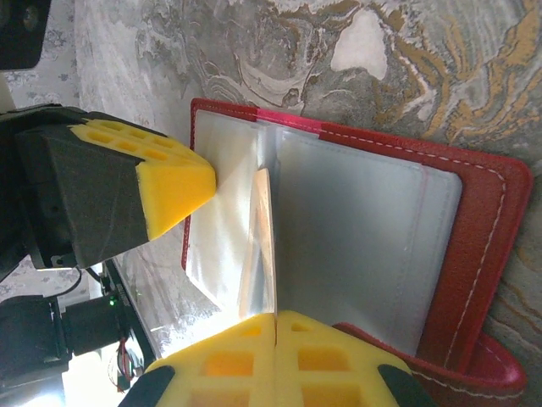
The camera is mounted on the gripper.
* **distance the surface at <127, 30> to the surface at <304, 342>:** 0.295 metres
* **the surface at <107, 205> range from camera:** 0.135 metres
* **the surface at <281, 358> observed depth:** 0.067 metres
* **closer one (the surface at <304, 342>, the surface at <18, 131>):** the surface at <304, 342>
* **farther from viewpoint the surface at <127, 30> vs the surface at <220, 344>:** the surface at <127, 30>
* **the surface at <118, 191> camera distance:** 0.133 metres
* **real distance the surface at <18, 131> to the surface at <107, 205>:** 0.048 metres
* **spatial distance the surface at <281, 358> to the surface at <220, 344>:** 0.015 metres
